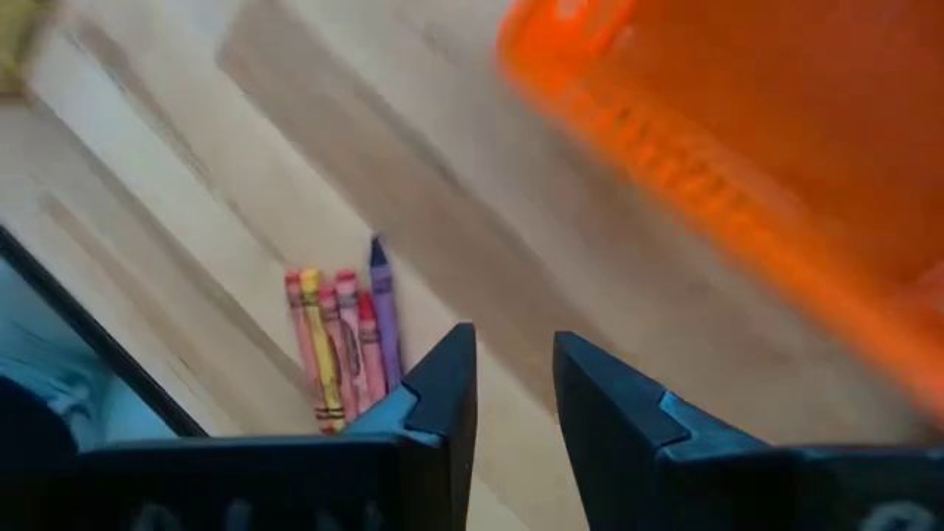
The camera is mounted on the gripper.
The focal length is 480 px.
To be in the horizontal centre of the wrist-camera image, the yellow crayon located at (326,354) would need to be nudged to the right.
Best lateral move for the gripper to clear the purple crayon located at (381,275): right.
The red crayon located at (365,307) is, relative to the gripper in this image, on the left.
